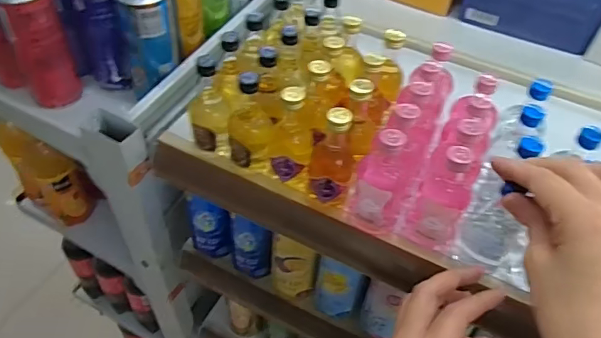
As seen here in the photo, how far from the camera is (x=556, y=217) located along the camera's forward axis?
0.294m

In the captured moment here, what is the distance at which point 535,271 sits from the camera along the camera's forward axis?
0.300m

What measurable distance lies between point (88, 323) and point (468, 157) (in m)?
1.525

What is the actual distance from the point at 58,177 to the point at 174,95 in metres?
0.279

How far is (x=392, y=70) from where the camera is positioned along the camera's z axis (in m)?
0.488

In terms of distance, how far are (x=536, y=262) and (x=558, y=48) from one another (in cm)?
45.1

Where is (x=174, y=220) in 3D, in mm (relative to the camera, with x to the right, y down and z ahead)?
(-168, 69, 668)

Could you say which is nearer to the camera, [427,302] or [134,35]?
[427,302]

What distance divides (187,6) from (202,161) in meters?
0.200

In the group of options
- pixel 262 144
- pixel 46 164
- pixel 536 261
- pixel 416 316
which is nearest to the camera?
pixel 536 261

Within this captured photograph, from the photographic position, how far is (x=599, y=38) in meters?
0.607

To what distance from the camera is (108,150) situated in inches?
20.11

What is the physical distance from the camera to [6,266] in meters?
1.417

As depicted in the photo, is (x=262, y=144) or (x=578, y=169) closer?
(x=578, y=169)

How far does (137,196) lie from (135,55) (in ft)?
0.519

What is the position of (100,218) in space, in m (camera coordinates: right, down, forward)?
(-0.325, 0.080, 0.812)

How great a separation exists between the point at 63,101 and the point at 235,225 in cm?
25.2

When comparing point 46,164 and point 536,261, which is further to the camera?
point 46,164

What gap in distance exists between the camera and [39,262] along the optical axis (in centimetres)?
150.2

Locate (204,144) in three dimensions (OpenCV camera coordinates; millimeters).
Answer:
(-92, -24, 480)

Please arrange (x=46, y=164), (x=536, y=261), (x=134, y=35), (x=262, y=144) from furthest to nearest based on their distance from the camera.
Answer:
(x=46, y=164)
(x=134, y=35)
(x=262, y=144)
(x=536, y=261)

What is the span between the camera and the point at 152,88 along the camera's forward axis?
562 millimetres

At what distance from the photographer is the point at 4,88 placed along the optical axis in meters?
0.608
